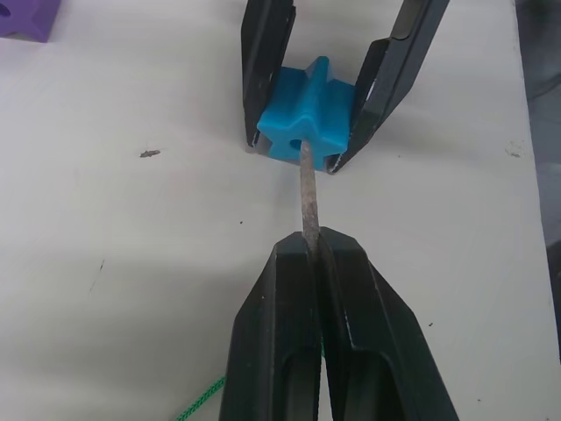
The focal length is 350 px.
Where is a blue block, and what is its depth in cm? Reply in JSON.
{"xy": [308, 122], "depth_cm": 11.4}
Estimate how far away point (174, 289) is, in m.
0.11
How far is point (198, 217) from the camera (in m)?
0.12
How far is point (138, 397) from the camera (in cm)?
10.3
